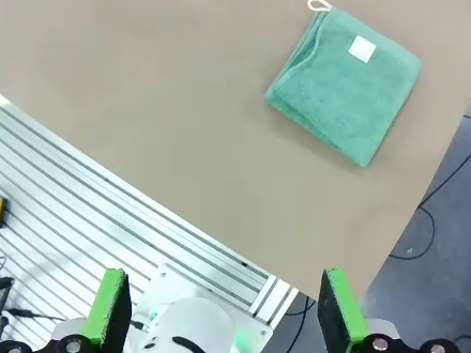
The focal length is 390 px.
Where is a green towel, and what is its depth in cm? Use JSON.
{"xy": [346, 81], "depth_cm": 50.9}
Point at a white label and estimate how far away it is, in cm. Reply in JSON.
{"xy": [362, 49], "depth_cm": 51.1}
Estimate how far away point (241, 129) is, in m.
0.55
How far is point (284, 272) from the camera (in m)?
0.54
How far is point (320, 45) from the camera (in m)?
0.52
